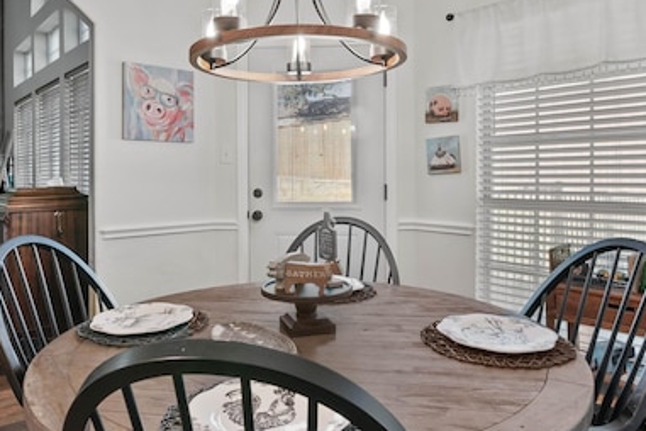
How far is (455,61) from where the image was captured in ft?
10.2

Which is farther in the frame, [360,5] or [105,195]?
[105,195]

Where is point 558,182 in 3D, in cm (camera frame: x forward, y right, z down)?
(280, 121, -18)

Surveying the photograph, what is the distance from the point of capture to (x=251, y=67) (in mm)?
3447

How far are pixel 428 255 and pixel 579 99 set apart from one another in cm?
127

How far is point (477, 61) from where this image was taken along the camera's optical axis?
3000 mm

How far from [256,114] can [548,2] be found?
6.05 feet

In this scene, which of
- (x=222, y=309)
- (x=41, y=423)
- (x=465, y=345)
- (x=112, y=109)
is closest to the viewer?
(x=41, y=423)

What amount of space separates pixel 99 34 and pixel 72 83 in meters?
1.22

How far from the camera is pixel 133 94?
312cm

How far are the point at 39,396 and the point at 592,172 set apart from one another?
2.54 m

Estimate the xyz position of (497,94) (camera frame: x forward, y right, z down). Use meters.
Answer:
(3.01, 0.99, -0.70)

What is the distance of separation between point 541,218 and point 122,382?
2.66 metres

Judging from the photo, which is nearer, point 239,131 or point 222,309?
point 222,309

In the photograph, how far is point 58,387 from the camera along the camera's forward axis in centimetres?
105

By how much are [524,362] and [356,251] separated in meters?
2.31

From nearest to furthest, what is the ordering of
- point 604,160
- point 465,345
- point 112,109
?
1. point 465,345
2. point 604,160
3. point 112,109

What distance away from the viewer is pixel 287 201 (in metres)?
3.53

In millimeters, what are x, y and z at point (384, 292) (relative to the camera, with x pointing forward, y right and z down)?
(1900, 210, 266)

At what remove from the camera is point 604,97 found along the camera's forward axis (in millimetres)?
2576

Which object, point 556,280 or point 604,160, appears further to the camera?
point 604,160

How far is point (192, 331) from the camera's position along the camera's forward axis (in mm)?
1393

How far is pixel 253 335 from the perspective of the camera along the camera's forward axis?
1.32 metres
